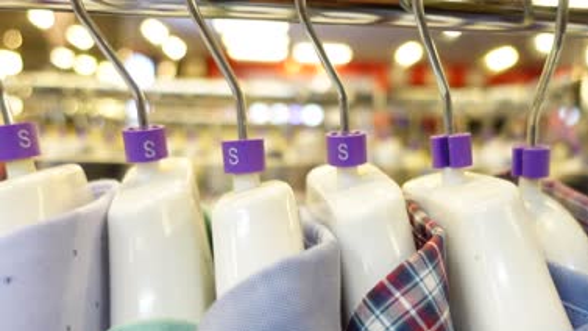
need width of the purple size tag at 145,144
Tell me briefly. Measured across, the purple size tag at 145,144 comes to 16 millimetres.
